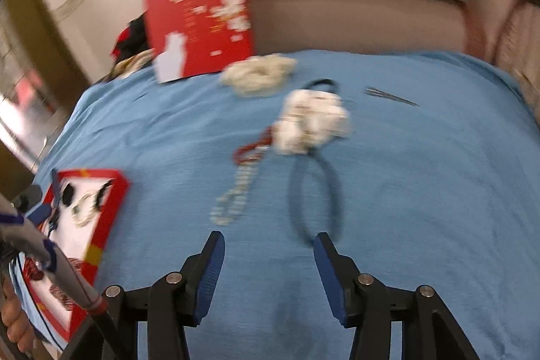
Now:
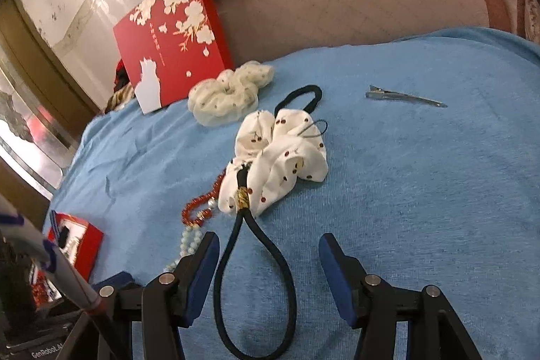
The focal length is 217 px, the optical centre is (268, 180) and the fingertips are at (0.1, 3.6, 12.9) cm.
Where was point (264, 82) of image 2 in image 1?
[292, 70]
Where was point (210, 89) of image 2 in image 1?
[248, 68]
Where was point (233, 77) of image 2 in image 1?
[267, 63]
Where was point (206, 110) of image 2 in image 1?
[241, 84]
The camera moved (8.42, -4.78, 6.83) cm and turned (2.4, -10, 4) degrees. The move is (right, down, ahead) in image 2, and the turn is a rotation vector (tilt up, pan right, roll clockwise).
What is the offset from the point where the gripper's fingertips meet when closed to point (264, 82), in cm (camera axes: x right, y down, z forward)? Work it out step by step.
In image 1: (292, 70)
Lens distortion: significant, but it mostly cancels in the depth
Without the rotation = (292, 70) rotated by (-2.4, 10, -4) degrees = (323, 75)
Shift in x = 323 - 264 = 59 px
Pixels from centre = 323 - 268 = 55 px
Depth = (focal length × move right - pixels from centre × move ahead) / shift = (217 × 8.42 - 55 × 6.83) / 59 = (1827.14 - 375.65) / 59 = 1451.49 / 59 = 24.6 cm
Right of the camera ≈ -0.5 cm
Down from the camera ≈ -12.0 cm
From the fingertips = (right, down, depth) - fingertips = (-0.5, -12.0, 24.6) - (0.1, 3.6, 12.9) = (-0.6, -15.6, 11.7) cm
Between the fingers? no
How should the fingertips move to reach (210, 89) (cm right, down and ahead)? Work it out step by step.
In image 1: (248, 68)
Lens distortion: significant, but it mostly cancels in the depth
Without the rotation = (248, 68) rotated by (-2.4, 10, -4) degrees = (279, 80)
Shift in x = 279 - 210 = 69 px
Pixels from centre = 279 - 268 = 11 px
Depth = (focal length × move right - pixels from centre × move ahead) / shift = (217 × 8.42 - 11 × 6.83) / 69 = (1827.14 - 75.13) / 69 = 1752.01 / 69 = 25.4 cm
Right of the camera ≈ -7.4 cm
Down from the camera ≈ -11.8 cm
From the fingertips = (right, down, depth) - fingertips = (-7.4, -11.8, 25.4) - (0.1, 3.6, 12.9) = (-7.5, -15.4, 12.5) cm
Between the fingers? no
